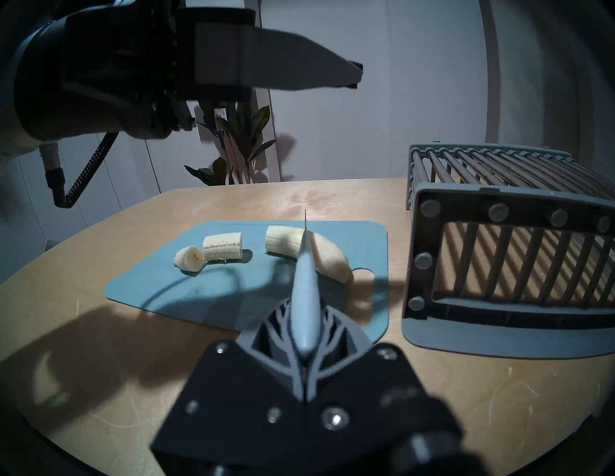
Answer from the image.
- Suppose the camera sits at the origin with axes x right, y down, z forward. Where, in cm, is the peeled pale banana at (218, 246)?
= -8.6, 0.9, 23.3
